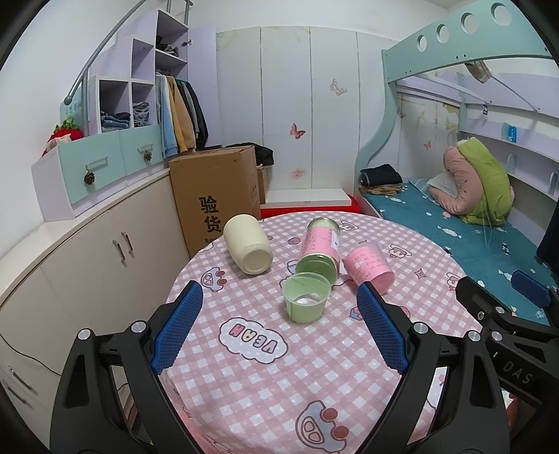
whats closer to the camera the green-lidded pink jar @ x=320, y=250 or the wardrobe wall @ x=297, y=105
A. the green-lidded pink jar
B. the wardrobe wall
A. the green-lidded pink jar

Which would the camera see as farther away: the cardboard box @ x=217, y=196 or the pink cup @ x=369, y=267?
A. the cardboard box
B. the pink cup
A. the cardboard box

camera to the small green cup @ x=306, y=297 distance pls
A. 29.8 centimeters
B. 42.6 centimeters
A. 29.8 centimeters

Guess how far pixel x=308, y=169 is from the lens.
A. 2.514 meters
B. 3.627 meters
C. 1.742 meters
C. 1.742 meters

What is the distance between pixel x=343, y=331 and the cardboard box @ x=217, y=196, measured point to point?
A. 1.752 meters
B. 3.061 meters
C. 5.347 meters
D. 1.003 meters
D. 1.003 meters

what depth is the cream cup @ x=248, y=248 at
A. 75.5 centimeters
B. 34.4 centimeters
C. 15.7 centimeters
B. 34.4 centimeters

